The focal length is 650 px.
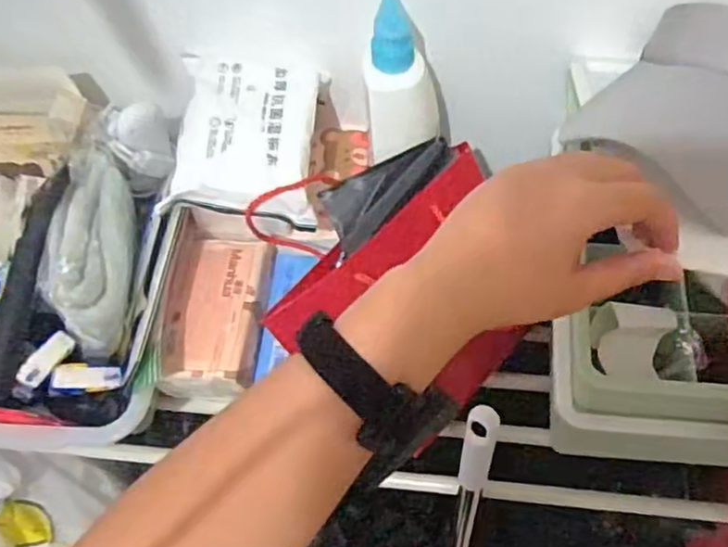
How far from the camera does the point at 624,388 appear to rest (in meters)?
0.47

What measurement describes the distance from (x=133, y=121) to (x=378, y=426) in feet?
1.15

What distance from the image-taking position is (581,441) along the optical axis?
0.59 m

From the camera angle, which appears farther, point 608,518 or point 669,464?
point 608,518

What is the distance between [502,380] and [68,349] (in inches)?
15.41

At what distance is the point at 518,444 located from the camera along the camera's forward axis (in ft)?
1.94

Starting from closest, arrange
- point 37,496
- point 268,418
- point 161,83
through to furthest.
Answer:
point 268,418
point 161,83
point 37,496

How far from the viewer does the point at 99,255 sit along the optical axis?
0.56m

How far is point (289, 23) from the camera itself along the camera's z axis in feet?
2.00

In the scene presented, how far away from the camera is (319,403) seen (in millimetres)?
300

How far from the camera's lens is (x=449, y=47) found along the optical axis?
0.64 metres

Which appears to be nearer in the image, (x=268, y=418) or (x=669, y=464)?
(x=268, y=418)

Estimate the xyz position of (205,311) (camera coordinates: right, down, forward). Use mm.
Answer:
(-140, 35, 585)

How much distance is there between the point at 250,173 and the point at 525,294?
0.32m

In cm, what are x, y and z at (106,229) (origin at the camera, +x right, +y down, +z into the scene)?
(-22.1, -3.7, 57.6)

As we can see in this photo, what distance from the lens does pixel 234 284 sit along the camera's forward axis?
1.956ft

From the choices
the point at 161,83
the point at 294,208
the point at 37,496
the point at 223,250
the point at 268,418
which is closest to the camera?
the point at 268,418

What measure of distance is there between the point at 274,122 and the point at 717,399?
0.42m

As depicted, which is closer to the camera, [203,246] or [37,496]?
[203,246]

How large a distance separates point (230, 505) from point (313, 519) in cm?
4.6

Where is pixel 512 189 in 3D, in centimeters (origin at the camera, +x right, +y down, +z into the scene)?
(7.3, -4.1, 31.7)

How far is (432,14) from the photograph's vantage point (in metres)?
0.61
